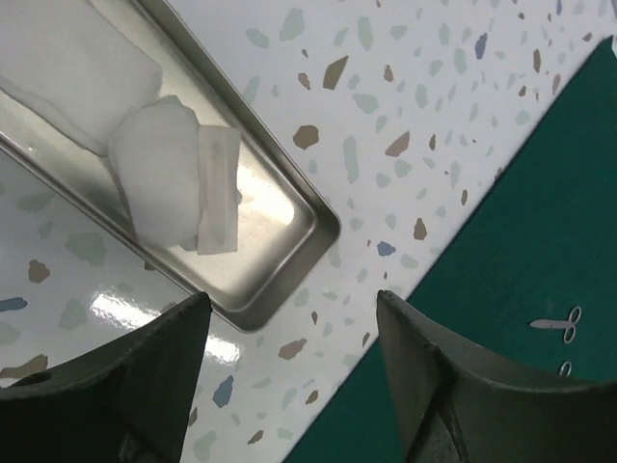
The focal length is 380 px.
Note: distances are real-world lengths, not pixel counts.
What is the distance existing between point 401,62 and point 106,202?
21.1 centimetres

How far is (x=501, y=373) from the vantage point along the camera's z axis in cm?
7.1

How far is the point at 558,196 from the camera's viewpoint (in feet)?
1.36

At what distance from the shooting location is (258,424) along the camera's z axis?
0.858 ft

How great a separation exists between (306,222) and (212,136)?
0.08 m

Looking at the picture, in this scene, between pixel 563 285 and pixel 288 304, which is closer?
pixel 288 304

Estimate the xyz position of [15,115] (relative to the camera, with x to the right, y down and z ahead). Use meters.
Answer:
(-0.128, -0.051, 0.160)

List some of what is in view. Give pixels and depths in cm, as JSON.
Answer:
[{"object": "drape", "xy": [521, 251], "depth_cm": 39.5}, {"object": "scissors", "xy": [557, 325], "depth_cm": 47.9}]

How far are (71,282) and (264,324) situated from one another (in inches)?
4.03

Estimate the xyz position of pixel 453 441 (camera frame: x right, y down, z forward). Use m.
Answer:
(0.027, 0.041, 0.074)

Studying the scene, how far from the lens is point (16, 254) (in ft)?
0.56

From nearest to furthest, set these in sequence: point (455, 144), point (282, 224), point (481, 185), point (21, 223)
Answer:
point (21, 223), point (282, 224), point (455, 144), point (481, 185)

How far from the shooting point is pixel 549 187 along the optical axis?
1.312 ft

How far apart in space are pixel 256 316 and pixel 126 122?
132 millimetres

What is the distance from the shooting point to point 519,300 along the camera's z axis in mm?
415

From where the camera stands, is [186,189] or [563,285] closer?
[186,189]

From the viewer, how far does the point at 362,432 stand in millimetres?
319

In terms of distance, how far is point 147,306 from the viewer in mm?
205
